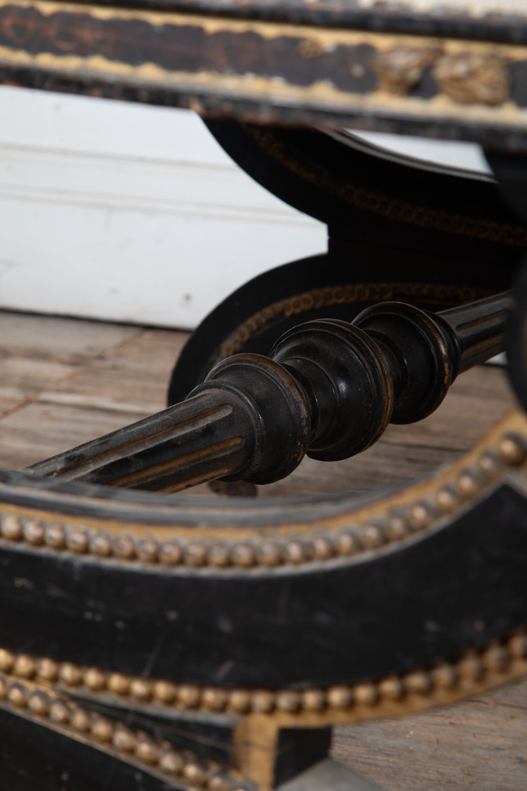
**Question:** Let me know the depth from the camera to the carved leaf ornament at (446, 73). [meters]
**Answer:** I'd say 0.531 m.

